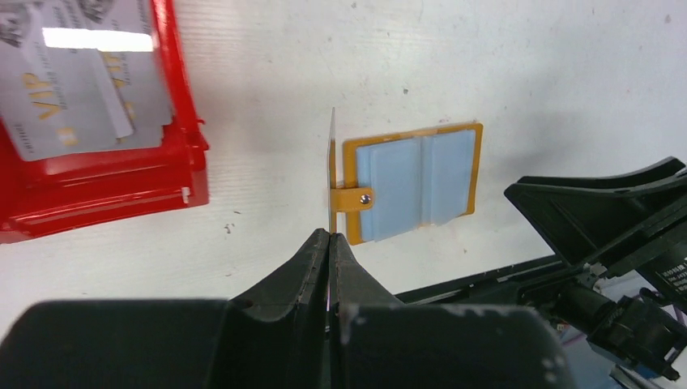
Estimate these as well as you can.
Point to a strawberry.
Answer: Not in view.
Locate any cards and estimate the distance from the camera (millimeters).
Answer: 78,81, 214mm
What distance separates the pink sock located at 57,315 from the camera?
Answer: No pink sock in view.
Tell me the distance from the camera to the point at 351,189.
Answer: 320mm.
